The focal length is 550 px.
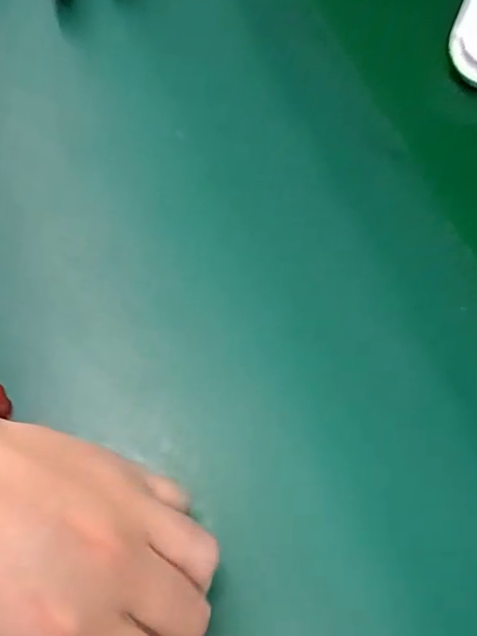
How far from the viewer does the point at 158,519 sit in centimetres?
19.0

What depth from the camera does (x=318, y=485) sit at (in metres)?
0.520

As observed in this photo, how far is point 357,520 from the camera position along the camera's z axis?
0.460 m

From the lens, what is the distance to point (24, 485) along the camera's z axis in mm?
170

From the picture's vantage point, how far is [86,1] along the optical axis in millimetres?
412

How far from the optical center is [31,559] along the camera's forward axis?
15.3 centimetres

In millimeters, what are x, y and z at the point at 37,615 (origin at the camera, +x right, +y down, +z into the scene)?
(-60, 88, 147)

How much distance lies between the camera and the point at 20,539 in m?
0.157

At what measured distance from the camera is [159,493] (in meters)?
0.203

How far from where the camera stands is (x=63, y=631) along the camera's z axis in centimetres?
14.7

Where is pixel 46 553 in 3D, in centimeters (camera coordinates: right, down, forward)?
(-5.9, 7.3, 15.6)

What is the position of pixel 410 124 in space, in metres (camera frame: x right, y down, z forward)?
(0.116, -0.127, 0.423)
